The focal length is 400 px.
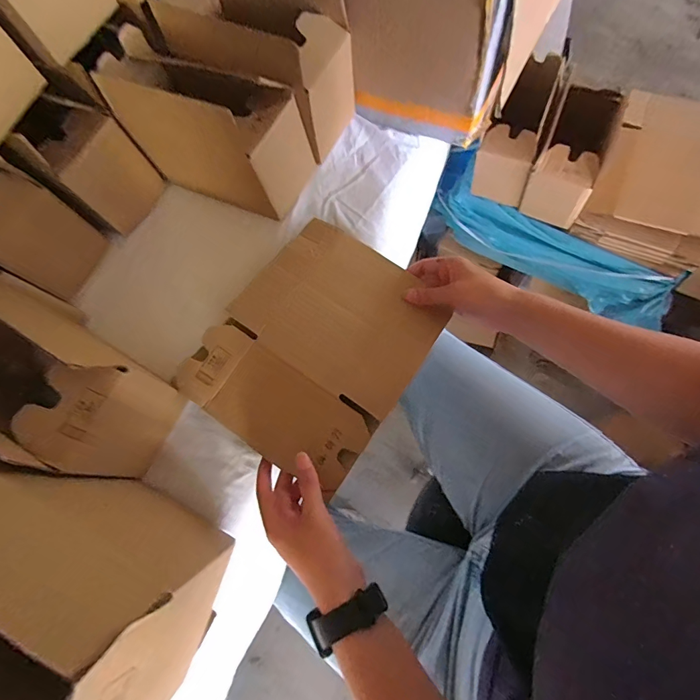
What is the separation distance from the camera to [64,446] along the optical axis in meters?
0.335

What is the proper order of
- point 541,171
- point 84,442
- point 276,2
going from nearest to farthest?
point 84,442
point 276,2
point 541,171

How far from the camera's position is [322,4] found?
41.8 centimetres

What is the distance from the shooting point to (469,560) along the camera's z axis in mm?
452

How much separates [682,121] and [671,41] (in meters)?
1.055

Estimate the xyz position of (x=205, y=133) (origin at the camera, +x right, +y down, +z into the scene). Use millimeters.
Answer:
(-143, -214, 398)

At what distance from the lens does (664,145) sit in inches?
26.61

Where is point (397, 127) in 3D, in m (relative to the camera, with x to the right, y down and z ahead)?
(0.065, -0.304, 0.548)

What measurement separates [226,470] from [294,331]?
168 millimetres

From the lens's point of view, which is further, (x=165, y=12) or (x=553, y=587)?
(x=165, y=12)

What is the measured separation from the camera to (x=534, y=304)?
1.333 feet

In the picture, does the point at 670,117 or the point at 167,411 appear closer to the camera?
the point at 167,411

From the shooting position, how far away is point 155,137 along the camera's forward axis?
1.459 feet

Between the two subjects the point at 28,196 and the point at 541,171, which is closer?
the point at 28,196

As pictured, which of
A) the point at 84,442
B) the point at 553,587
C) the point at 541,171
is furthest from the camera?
the point at 541,171

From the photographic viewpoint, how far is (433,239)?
3.761ft

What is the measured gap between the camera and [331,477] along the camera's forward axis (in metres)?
0.395

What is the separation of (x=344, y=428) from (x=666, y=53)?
70.25 inches

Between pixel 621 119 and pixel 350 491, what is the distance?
3.054ft

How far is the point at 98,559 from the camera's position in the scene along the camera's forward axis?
0.269 meters

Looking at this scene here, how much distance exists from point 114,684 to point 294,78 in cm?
50.2

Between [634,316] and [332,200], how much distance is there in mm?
656

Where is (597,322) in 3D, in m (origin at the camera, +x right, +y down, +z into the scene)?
(0.238, -0.027, 0.386)
